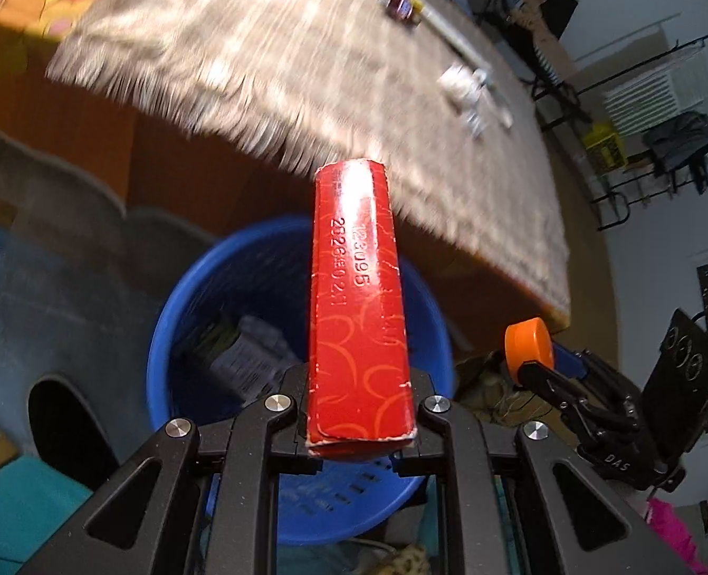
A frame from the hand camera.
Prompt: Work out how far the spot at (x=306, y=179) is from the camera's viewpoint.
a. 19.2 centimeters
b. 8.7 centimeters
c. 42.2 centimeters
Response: a.

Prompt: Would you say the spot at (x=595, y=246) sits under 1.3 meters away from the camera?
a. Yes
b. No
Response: b.

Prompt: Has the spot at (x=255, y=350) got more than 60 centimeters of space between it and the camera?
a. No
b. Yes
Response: a.

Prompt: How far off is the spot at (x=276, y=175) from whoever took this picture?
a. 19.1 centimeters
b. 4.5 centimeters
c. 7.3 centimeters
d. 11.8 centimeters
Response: a.

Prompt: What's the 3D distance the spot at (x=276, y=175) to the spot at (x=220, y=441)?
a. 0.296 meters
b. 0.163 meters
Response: b.

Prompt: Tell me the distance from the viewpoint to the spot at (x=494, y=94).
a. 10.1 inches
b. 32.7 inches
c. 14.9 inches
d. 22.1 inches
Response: c.

